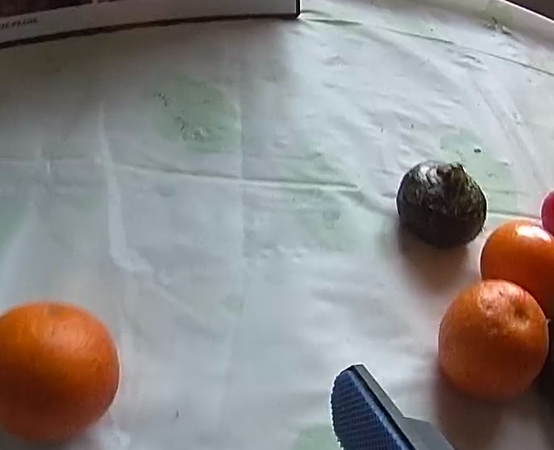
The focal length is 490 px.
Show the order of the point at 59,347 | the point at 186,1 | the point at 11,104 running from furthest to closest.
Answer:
the point at 186,1 → the point at 11,104 → the point at 59,347

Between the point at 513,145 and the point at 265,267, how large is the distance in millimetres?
190

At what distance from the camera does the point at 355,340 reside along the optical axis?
0.523 feet

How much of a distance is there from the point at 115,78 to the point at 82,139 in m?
0.06

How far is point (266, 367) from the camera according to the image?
14.6 cm

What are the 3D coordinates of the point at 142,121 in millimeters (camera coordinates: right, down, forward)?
(-62, -49, 221)

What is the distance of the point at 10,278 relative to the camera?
149mm

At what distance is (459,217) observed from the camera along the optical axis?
18.8 centimetres

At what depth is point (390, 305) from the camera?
172 mm

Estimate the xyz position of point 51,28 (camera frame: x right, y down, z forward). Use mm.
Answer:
(-137, -129, 270)

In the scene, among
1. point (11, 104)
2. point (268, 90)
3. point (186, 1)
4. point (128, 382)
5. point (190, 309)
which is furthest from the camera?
point (186, 1)

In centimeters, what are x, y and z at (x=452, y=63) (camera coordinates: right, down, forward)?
(13.6, -11.6, 33.3)

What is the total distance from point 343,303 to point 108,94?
0.521ft

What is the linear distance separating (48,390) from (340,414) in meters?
0.07

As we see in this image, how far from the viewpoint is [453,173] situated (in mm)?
194

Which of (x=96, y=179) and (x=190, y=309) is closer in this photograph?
(x=190, y=309)

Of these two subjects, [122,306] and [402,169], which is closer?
[122,306]

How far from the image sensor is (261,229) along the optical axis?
0.19 metres

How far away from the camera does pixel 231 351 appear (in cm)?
14.7

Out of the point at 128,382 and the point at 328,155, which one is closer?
the point at 128,382

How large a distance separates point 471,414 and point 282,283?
0.269ft

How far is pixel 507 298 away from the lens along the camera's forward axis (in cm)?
14.4

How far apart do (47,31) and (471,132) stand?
26.9 centimetres
